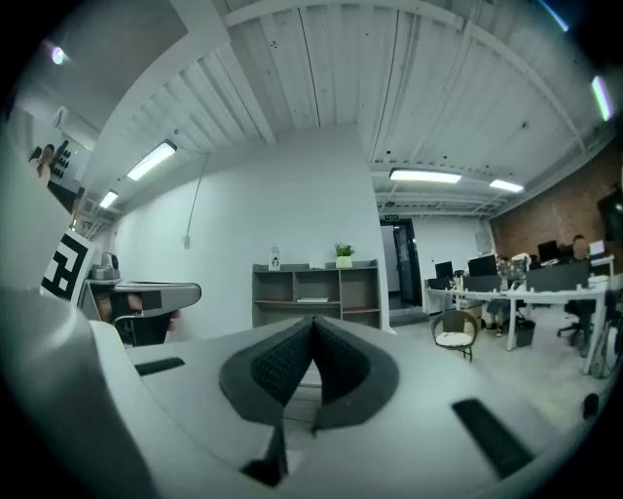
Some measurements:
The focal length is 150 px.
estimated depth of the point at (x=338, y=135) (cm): 132
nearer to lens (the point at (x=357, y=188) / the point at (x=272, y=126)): point at (x=357, y=188)
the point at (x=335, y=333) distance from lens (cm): 8
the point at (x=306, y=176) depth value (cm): 123
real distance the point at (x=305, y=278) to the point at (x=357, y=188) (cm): 84
